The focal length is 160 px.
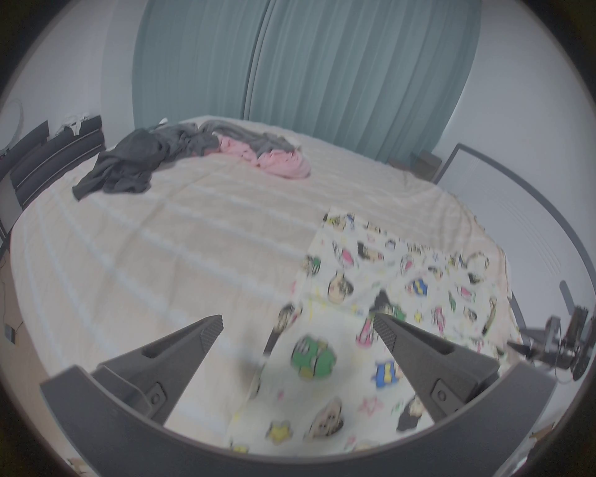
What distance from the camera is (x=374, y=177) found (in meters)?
0.70

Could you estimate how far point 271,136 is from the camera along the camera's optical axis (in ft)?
1.42

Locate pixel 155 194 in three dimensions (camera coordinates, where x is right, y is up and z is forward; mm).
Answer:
(-300, 95, 267)

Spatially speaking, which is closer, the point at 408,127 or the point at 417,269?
the point at 417,269

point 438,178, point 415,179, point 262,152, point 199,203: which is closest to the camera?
point 199,203

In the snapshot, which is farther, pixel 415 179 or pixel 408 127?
pixel 408 127

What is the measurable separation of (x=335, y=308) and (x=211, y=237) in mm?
208

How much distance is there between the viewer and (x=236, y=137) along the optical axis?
1.514ft

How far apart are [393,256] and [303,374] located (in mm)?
269

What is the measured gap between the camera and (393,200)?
53.1 centimetres

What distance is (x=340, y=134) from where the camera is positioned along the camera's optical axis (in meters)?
1.21

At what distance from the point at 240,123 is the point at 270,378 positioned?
1.25m

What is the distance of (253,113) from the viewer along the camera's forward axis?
1.15m

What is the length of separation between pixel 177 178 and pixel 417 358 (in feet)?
1.58

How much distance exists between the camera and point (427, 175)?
1.08 metres

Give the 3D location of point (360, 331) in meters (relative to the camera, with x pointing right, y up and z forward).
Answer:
(0.081, -0.120, 0.182)

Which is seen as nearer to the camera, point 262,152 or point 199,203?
point 199,203

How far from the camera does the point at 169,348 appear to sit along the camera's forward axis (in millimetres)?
47

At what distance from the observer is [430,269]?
0.29m

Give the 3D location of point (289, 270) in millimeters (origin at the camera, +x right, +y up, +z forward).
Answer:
(-11, -45, 225)

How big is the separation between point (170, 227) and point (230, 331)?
0.20 meters

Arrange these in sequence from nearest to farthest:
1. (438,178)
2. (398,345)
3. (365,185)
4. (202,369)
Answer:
(398,345), (202,369), (365,185), (438,178)

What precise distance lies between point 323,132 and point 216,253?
141.0 cm
